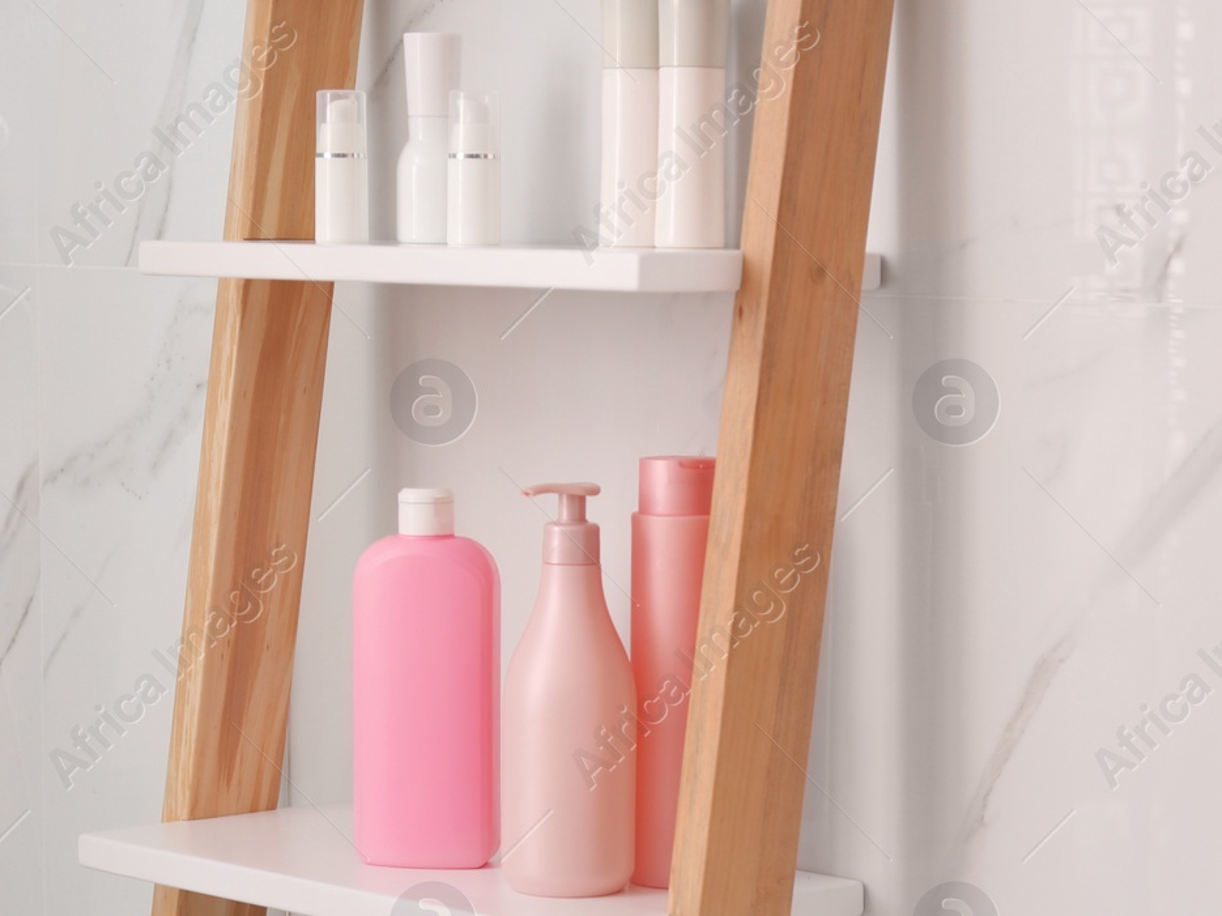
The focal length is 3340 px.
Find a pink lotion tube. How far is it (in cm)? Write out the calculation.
Location: (664, 637)
Edges: (652, 883), (673, 458)
Apparent size = sqrt((673 - 652)^2 + (883 - 458)^2) = 426 px
Physical size: about 19.9 cm
Depth = focal length * physical size / apparent size = 3340 * 19.9 / 426 = 156.0 cm
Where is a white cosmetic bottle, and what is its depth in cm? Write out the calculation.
Location: (426, 135)
Edges: (420, 242), (434, 34)
Apparent size = sqrt((434 - 420)^2 + (242 - 34)^2) = 208 px
Physical size: about 9.9 cm
Depth = focal length * physical size / apparent size = 3340 * 9.9 / 208 = 159.0 cm
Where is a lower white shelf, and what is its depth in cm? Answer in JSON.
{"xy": [412, 894], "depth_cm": 154.7}
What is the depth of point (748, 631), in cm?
149.8
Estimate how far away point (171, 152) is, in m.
1.829
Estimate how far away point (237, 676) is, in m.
1.737
